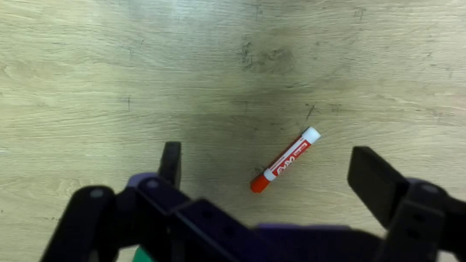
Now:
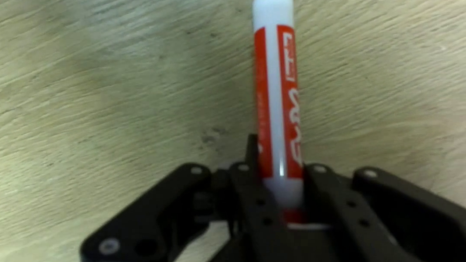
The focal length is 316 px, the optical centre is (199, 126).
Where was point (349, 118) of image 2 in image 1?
[319, 186]
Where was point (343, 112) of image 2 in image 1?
[318, 183]
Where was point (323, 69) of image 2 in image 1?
[318, 164]
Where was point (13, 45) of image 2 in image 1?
[195, 104]
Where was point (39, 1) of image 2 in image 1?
[217, 91]
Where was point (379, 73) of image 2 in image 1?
[338, 174]
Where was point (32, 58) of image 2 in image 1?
[200, 112]
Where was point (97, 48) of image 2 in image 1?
[231, 119]
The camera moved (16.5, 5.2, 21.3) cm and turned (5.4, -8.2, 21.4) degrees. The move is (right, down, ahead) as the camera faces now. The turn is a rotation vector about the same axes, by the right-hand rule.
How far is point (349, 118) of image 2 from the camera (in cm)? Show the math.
Match in image 1: (319, 186)
Lens distortion: small
Without the rotation = (319, 186) rotated by (-5.4, 8.2, -21.4) degrees = (397, 161)
Shift in x = 397 - 349 = 48 px
Pixels from centre = 397 - 199 = 198 px
Depth = (focal length * move right - pixels from centre * move ahead) / shift = (316 * 16.5 - 198 * 21.3) / 48 = (5214 - 4217.4) / 48 = 996.6 / 48 = 20.8 cm
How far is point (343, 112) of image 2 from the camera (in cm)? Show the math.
Match in image 1: (318, 183)
Lens distortion: small
Without the rotation = (318, 183) rotated by (-5.4, 8.2, -21.4) degrees = (394, 158)
Shift in x = 394 - 343 = 51 px
Pixels from centre = 394 - 199 = 195 px
Depth = (focal length * move right - pixels from centre * move ahead) / shift = (316 * 16.5 - 195 * 21.3) / 51 = (5214 - 4153.5) / 51 = 1060.5 / 51 = 20.8 cm
